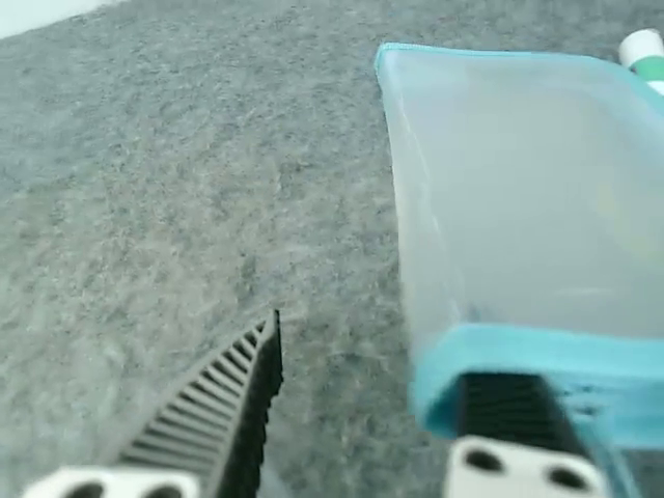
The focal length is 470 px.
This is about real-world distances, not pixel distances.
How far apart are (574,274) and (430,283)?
1.90 inches

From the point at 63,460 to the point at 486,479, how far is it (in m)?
0.155

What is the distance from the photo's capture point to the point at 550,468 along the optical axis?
0.069 m

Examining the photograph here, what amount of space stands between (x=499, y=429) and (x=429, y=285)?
7.9 cm

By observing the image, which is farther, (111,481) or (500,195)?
(500,195)

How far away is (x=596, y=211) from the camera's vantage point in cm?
16.9

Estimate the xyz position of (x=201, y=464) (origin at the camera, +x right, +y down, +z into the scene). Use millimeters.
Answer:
(-20, 35, 77)

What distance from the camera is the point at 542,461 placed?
69 millimetres

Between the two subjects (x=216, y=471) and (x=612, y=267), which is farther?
(x=612, y=267)

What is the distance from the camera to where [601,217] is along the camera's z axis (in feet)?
0.550

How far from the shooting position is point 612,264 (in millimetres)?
160

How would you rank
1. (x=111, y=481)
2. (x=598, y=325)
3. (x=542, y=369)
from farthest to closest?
(x=598, y=325), (x=542, y=369), (x=111, y=481)

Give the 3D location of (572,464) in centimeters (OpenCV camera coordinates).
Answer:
(3.7, 3.2, 7.0)

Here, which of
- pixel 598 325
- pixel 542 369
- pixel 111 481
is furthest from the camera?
pixel 598 325

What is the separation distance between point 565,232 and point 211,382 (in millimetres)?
132

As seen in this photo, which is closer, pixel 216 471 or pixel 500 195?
pixel 216 471

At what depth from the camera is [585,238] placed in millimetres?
164

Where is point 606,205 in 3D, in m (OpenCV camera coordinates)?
(0.102, -0.015, 0.170)

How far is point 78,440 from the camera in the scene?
6.57 inches

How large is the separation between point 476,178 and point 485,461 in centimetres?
12.7

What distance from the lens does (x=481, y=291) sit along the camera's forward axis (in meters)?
0.154

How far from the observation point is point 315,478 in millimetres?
158
